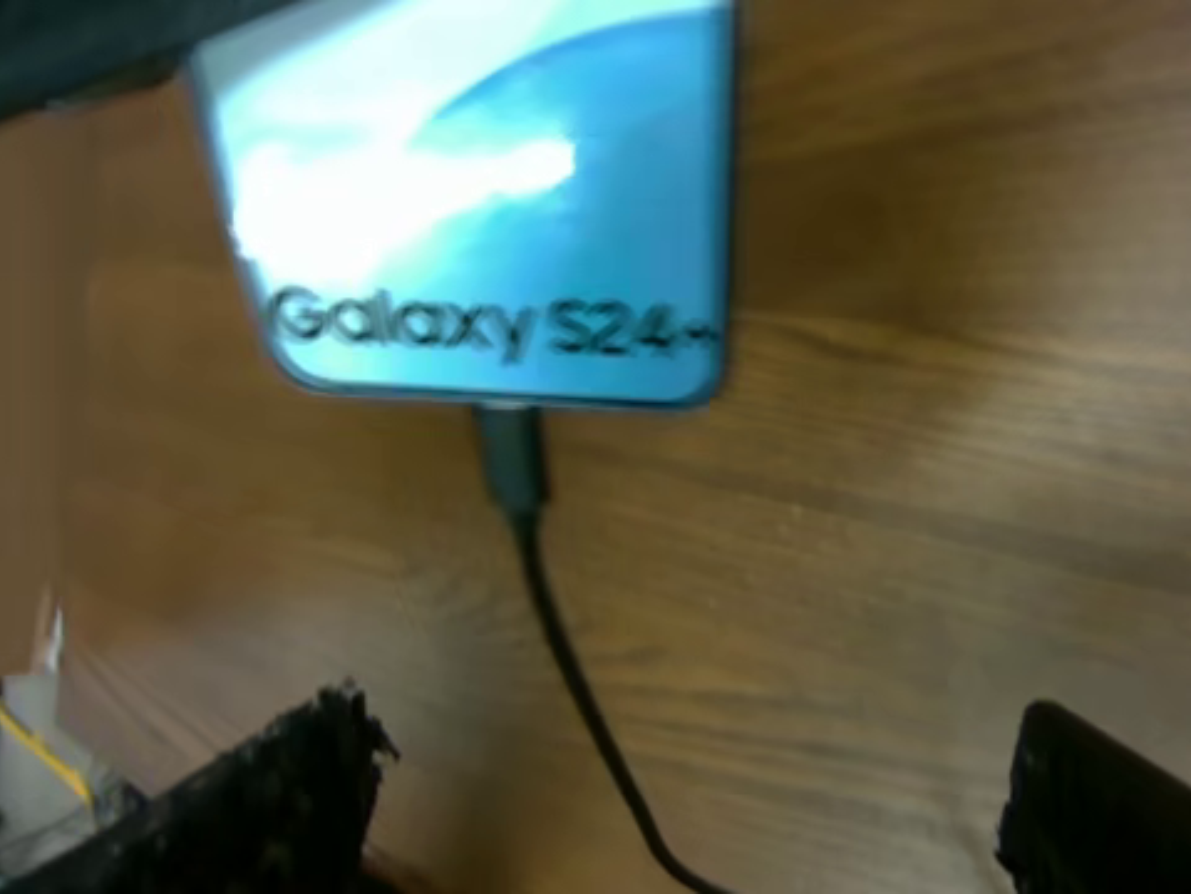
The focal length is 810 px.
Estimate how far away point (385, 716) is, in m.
0.492
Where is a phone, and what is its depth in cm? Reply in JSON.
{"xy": [470, 147], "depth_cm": 10.6}
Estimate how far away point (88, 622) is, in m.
0.698
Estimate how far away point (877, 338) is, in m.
0.333
